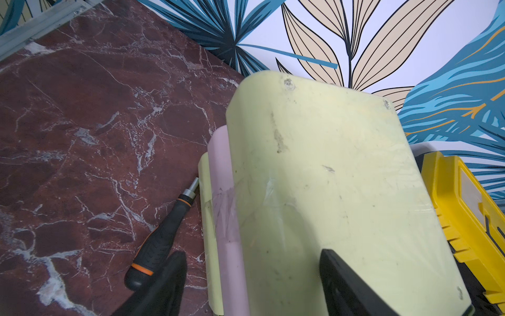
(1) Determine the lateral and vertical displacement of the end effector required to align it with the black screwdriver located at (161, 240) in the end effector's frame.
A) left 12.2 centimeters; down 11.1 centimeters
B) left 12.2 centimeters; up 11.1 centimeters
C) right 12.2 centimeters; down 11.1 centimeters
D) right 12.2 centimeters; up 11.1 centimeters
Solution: A)
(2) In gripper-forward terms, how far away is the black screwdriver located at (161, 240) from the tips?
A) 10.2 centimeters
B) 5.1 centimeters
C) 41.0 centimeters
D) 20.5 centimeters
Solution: A)
